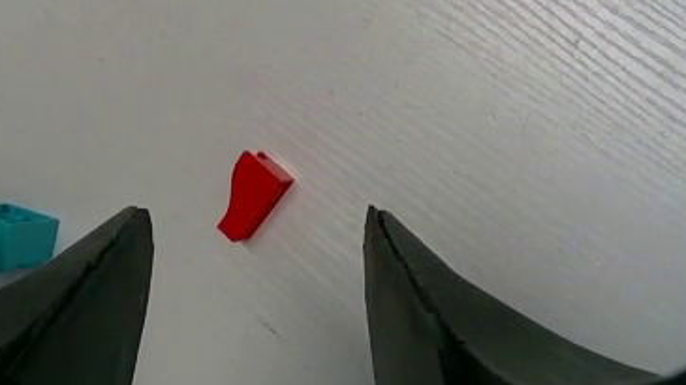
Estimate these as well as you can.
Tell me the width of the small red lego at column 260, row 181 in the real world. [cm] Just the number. 1.9
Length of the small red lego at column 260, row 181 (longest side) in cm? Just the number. 3.4
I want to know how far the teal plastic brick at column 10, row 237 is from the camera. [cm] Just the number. 31.0
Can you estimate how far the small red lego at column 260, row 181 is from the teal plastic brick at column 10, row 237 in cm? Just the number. 11.2
